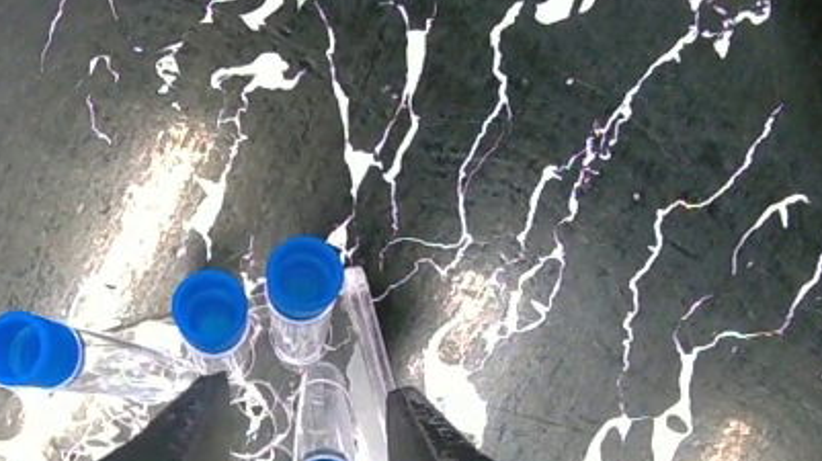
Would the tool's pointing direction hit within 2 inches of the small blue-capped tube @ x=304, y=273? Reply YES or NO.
YES.
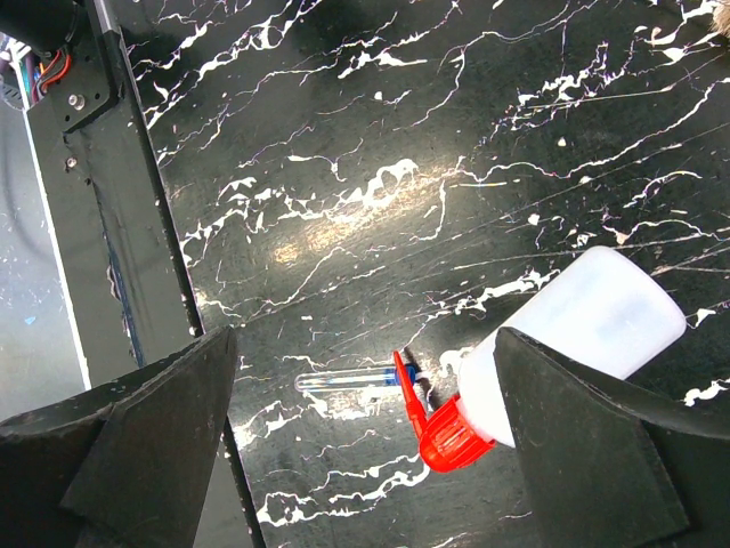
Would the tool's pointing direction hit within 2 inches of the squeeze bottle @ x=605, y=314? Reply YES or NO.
NO.
